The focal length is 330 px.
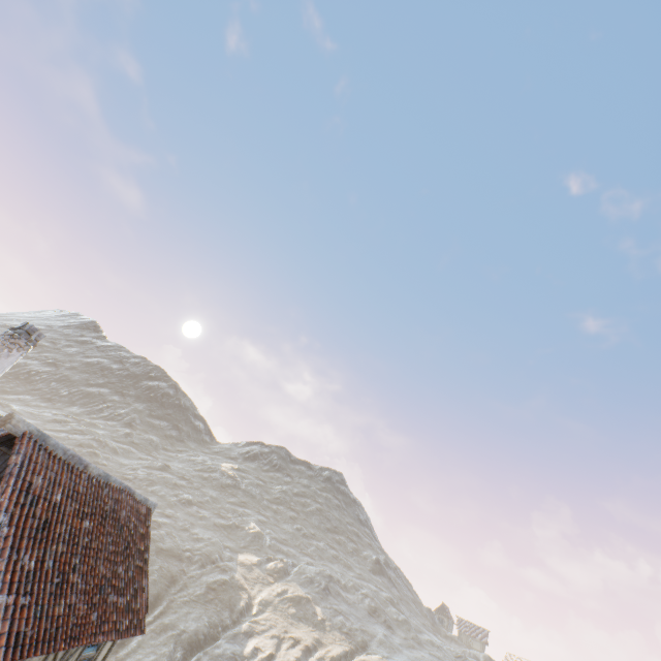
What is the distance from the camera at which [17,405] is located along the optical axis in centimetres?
6988

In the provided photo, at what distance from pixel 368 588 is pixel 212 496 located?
3507 centimetres

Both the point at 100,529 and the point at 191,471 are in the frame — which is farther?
the point at 191,471

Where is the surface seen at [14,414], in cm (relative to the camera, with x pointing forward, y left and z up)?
(686, 655, -175)

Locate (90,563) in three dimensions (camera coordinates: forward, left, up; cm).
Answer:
(856, 622, -603)

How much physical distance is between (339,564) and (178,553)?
130ft

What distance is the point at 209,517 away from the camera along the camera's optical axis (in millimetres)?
57500

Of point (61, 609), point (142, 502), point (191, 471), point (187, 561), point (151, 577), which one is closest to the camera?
point (61, 609)

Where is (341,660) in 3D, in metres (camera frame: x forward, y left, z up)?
(36.03, -1.18, -35.97)

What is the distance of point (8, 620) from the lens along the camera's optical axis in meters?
5.88

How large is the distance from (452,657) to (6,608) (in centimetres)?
7358

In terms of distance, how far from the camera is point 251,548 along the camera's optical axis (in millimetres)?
54750

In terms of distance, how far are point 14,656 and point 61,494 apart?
2972mm

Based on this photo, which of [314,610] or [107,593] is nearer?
[107,593]

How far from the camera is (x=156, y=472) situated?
65000mm

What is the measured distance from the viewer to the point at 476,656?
79562 mm

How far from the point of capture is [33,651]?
623cm

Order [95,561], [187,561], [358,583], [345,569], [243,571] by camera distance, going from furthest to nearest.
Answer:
[345,569]
[358,583]
[243,571]
[187,561]
[95,561]

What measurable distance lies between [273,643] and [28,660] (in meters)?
37.3

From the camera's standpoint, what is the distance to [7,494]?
21.1 feet

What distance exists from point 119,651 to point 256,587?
68.5 ft

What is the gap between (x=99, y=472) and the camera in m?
9.70

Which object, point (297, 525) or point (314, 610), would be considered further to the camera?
point (297, 525)
